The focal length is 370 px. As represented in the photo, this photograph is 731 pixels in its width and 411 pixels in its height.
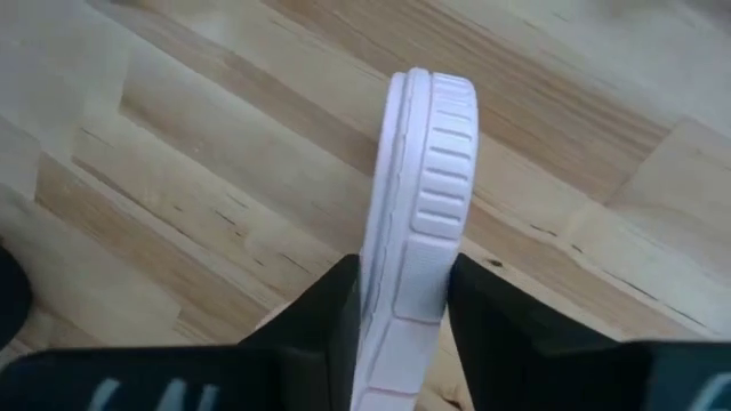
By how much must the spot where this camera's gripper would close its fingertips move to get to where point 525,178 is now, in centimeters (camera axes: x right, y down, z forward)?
(5.7, -3.0, 5.2)

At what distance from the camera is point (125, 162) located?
0.213 metres

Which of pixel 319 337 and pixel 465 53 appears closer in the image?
pixel 319 337

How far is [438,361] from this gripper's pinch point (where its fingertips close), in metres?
0.113

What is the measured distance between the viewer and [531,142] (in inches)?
6.18

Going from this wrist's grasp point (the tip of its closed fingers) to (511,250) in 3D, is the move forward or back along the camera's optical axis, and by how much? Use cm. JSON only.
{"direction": "forward", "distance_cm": 6.3}

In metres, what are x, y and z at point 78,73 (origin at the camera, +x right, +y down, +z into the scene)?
(-0.164, -0.074, 0.205)

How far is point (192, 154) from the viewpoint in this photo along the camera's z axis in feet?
0.658

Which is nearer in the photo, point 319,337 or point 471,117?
point 319,337

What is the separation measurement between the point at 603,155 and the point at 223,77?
178 millimetres

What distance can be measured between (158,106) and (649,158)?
0.234 m

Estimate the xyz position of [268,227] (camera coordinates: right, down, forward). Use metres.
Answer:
(-0.056, 0.012, 0.201)

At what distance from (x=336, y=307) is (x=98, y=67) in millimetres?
215

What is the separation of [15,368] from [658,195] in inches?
7.54

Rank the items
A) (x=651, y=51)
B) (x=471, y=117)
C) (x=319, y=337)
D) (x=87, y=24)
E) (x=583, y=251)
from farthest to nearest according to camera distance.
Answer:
(x=87, y=24), (x=583, y=251), (x=651, y=51), (x=471, y=117), (x=319, y=337)

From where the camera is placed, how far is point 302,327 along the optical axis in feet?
0.208

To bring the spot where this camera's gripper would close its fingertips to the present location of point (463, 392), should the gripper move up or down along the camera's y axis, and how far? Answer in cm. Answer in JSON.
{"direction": "down", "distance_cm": 8.3}

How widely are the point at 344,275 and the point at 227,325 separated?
0.568 ft

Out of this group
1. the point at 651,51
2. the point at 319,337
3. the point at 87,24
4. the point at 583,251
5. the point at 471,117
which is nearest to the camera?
the point at 319,337

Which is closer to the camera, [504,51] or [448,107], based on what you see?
[448,107]

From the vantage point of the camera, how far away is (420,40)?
0.514 feet

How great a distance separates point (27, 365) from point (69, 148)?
24.4 cm

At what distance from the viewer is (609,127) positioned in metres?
0.148

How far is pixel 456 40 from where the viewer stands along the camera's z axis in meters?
0.153

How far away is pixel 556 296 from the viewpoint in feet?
0.566

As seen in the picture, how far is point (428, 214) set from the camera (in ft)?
0.300

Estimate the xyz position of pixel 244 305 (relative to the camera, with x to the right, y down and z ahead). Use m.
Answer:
(-0.075, 0.059, 0.220)
